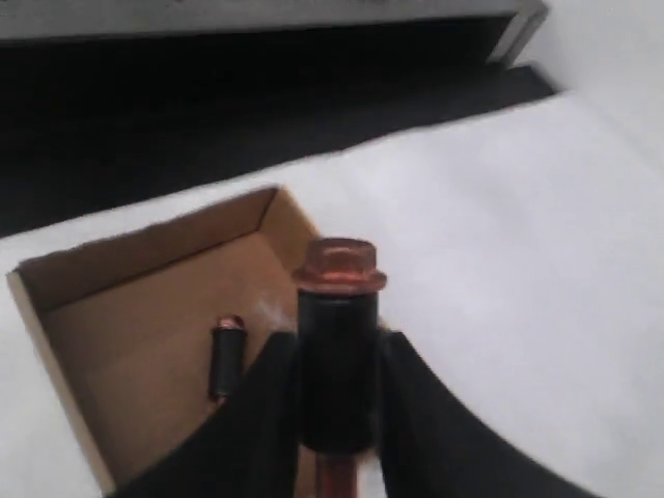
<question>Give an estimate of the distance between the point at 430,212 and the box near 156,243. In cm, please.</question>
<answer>21.2cm</answer>
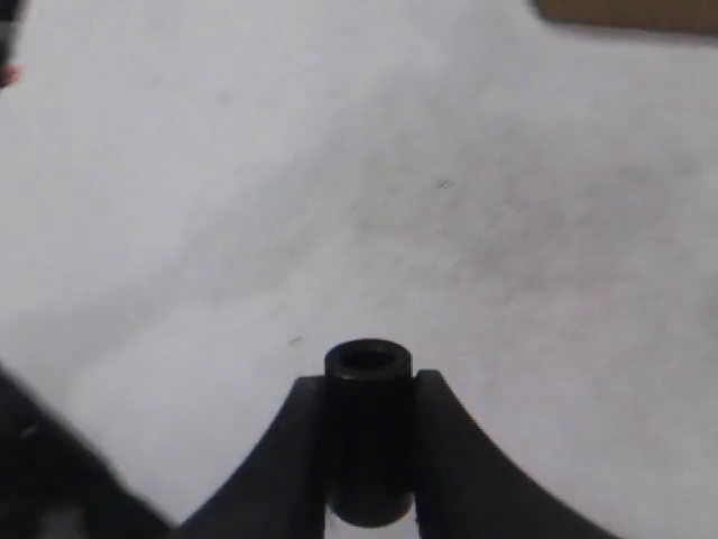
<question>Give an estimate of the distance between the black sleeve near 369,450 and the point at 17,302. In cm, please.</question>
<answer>55.7cm</answer>
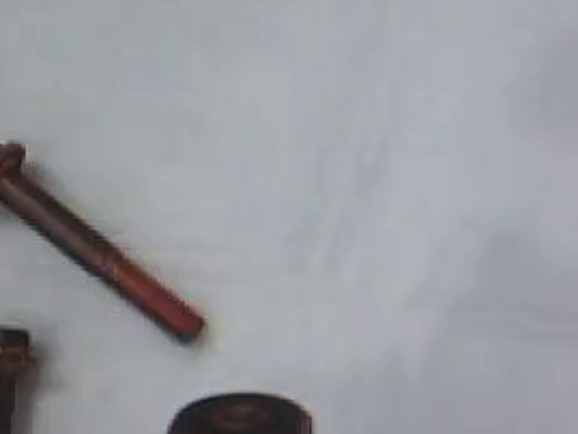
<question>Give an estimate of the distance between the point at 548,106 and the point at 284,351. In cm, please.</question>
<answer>9.1cm</answer>
